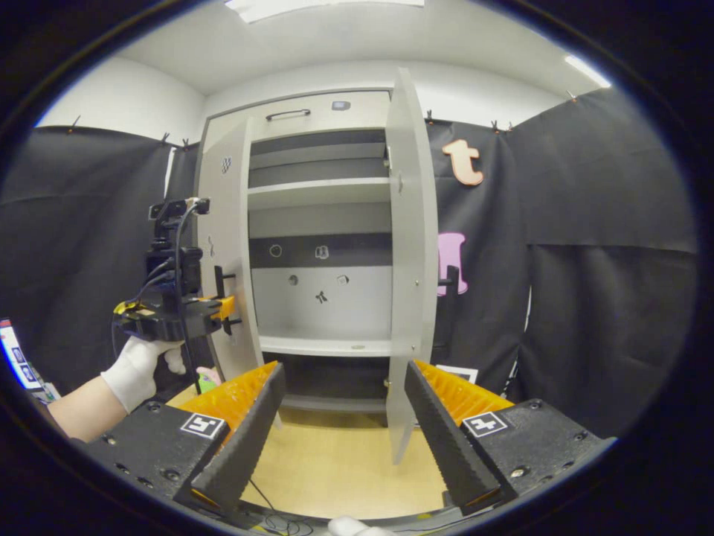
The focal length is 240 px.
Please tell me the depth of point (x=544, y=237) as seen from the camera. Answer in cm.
85.8
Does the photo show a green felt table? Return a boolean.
False
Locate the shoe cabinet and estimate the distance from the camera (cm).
(x=317, y=246), 90.4 cm
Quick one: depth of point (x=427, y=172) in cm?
24.1
